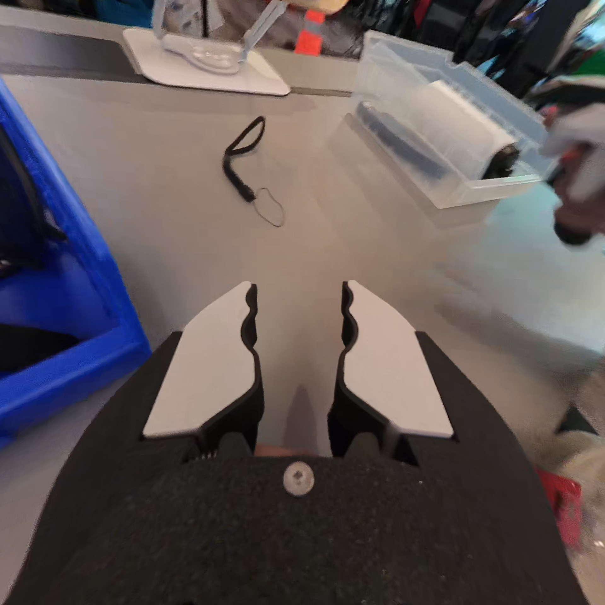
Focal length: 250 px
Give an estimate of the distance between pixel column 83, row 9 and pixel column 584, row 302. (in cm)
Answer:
242.8
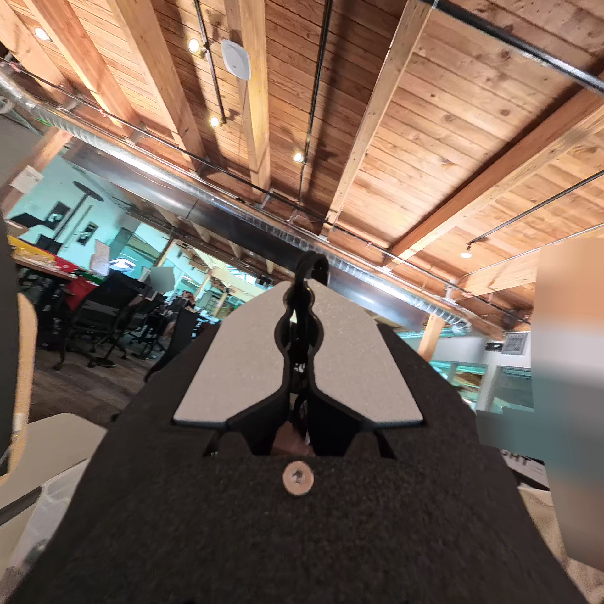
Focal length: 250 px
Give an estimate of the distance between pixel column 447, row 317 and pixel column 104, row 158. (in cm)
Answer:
662.7
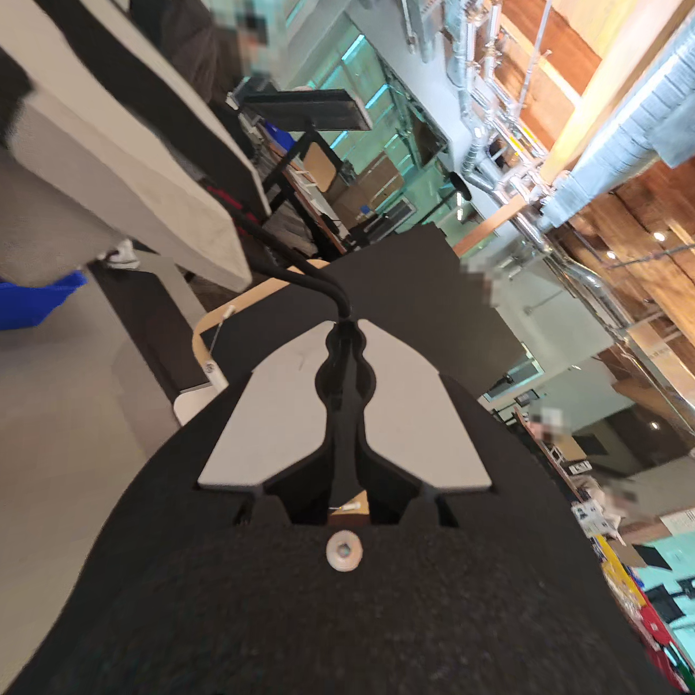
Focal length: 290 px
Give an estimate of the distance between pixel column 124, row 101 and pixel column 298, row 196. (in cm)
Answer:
244.2
